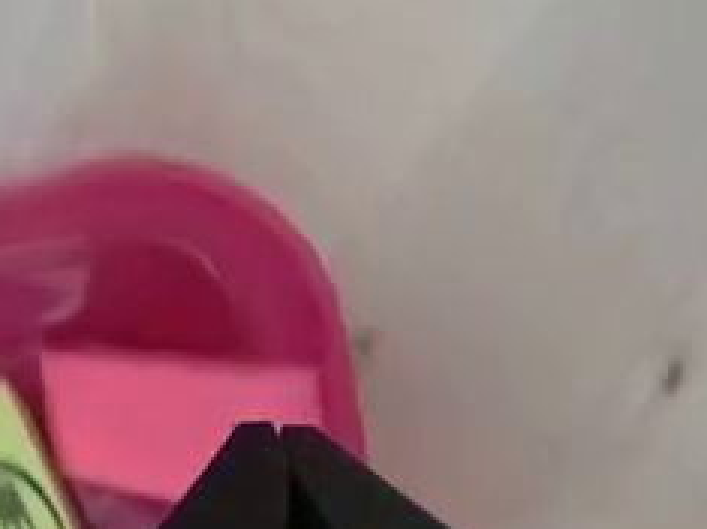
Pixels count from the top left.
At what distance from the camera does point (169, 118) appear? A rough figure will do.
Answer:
About 15cm
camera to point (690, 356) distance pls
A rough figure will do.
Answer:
About 17cm
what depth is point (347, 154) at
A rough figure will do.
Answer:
About 15cm
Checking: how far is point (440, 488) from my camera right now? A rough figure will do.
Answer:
About 16cm
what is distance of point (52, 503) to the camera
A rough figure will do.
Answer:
About 14cm
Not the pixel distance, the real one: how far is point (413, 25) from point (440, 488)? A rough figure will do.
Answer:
About 7cm
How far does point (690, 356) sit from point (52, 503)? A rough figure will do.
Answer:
About 10cm
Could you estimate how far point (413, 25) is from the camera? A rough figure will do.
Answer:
About 15cm
